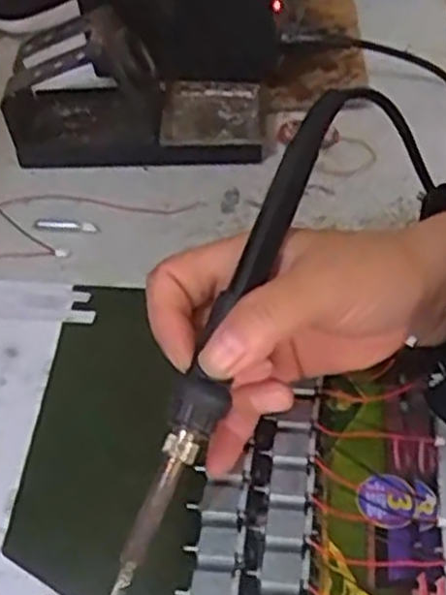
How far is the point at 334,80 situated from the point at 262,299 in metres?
0.340

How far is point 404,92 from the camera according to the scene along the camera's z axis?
0.588 metres

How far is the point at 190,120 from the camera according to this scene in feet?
1.734

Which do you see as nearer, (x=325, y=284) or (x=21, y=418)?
(x=325, y=284)

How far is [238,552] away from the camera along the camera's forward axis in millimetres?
300

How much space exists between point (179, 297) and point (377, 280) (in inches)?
2.97

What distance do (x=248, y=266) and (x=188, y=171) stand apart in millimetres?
220

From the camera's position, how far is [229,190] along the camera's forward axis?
0.496 m

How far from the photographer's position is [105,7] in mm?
506

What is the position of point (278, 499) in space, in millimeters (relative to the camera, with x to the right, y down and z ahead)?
(23, 85, 320)

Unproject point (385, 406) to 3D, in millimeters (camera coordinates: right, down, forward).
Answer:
(77, 52, 368)

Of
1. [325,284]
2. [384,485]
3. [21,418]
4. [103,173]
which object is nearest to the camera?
[325,284]

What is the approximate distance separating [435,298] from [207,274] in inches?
3.85

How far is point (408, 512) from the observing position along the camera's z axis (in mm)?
329

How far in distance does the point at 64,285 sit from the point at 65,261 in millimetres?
20

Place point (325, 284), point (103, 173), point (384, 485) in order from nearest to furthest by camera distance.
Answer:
1. point (325, 284)
2. point (384, 485)
3. point (103, 173)

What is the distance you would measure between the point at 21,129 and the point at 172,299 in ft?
0.909

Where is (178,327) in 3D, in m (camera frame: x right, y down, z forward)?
(-0.017, 0.011, 0.297)

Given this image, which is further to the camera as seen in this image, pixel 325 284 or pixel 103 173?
pixel 103 173

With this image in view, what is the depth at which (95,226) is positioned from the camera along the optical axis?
18.61 inches

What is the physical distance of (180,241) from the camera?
0.469m

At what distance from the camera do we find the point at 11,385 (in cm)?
38.5
